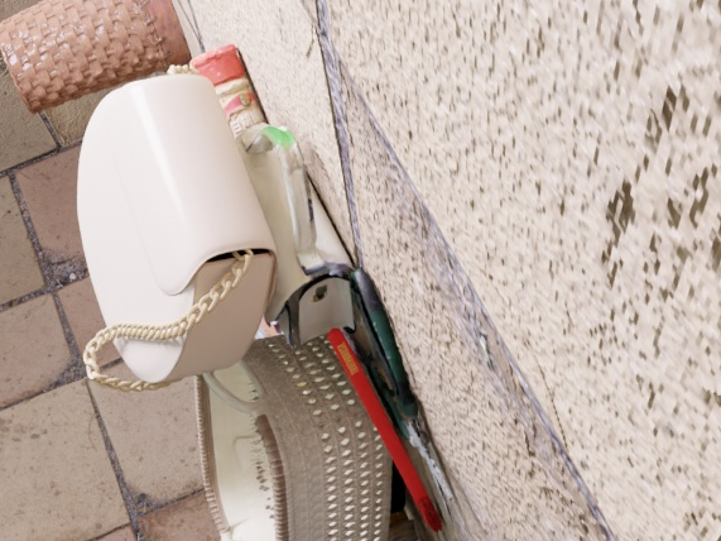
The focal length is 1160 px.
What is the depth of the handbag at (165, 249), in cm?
86.1
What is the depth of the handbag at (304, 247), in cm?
84.6
